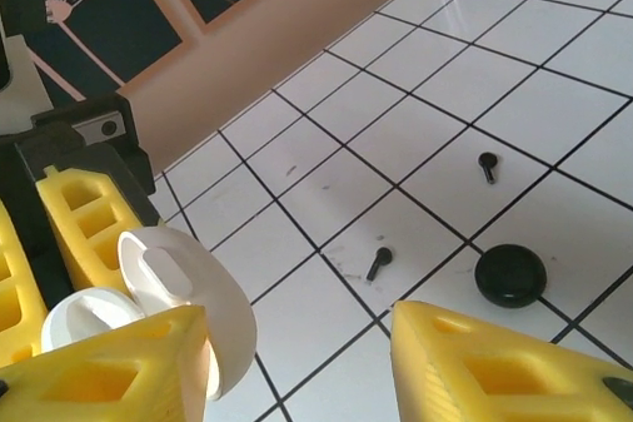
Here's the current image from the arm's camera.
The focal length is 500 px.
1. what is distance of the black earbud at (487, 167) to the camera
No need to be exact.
Roughly 447 mm.
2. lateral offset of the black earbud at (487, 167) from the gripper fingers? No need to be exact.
Right: 175 mm.
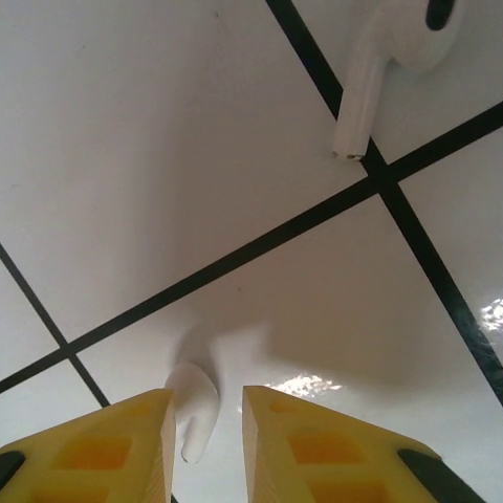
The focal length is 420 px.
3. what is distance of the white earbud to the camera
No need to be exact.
Roughly 110 mm.
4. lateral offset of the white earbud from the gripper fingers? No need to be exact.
Left: 4 mm.
